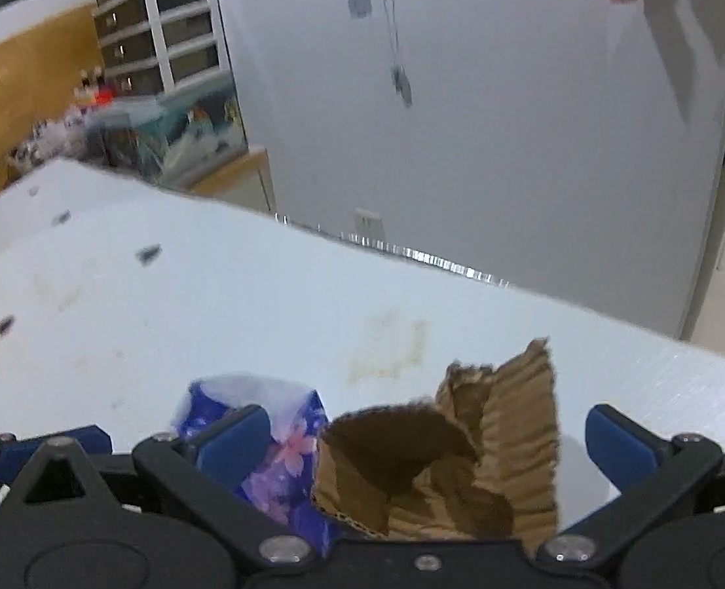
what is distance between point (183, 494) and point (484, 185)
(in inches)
34.5 inches.
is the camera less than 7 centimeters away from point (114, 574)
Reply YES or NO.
YES.
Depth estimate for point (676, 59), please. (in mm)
516 millimeters.
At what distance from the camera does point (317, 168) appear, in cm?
115.5 centimeters.
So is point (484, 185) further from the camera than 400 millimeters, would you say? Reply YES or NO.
YES.
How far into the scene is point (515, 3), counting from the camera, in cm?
62.6 centimeters.
